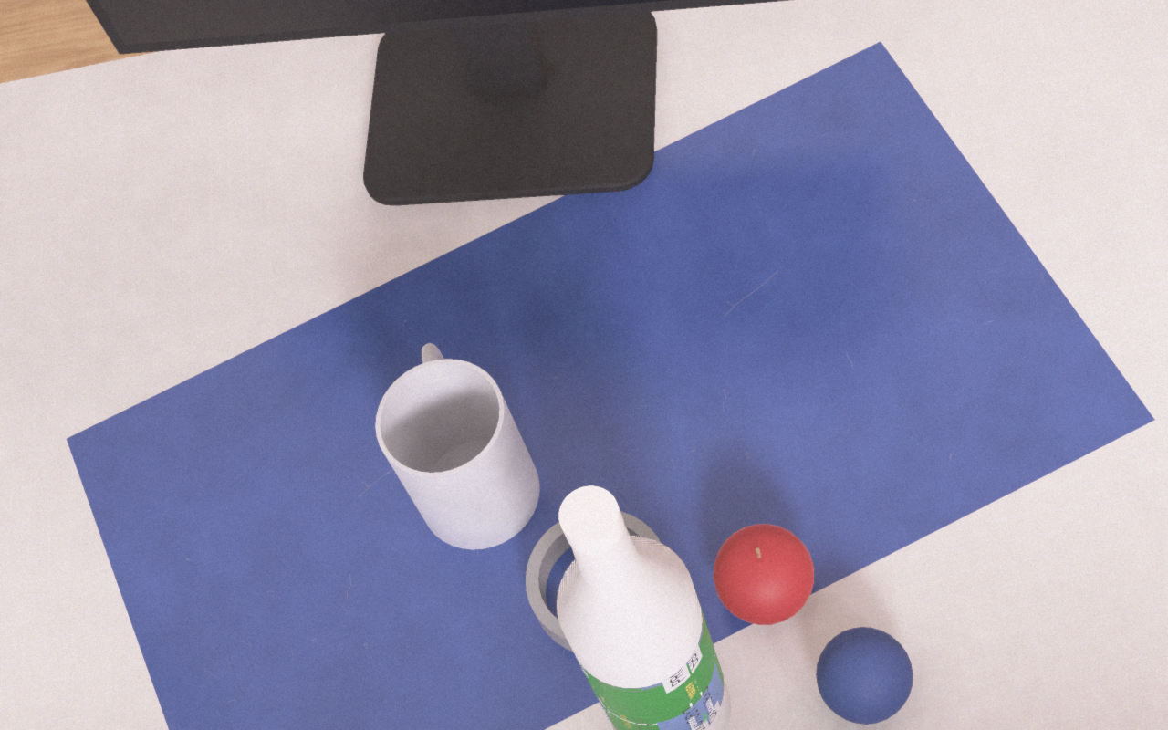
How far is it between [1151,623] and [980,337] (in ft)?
0.743

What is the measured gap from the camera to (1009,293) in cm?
129.8

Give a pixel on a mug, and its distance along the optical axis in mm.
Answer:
[447,436], 1296 mm

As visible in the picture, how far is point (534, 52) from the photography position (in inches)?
55.06

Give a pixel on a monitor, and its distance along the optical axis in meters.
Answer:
[469,101], 1.446 meters

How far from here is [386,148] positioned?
4.719ft

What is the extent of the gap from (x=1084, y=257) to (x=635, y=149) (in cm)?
33.0

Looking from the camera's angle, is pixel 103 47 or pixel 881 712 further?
pixel 103 47

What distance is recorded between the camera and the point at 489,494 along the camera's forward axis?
1.215 metres

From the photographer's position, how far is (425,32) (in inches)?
58.50

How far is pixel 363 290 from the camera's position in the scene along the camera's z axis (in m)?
1.392

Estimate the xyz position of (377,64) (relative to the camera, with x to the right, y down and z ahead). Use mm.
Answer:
(-160, -233, 1479)

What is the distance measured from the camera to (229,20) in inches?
53.69

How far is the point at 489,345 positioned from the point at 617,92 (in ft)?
0.734

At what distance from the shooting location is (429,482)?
3.889 ft

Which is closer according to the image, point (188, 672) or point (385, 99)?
point (188, 672)

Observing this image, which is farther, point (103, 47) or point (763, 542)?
point (103, 47)

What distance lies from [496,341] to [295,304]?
159mm

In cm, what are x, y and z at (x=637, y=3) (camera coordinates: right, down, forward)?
(3.7, -25.2, 132.8)
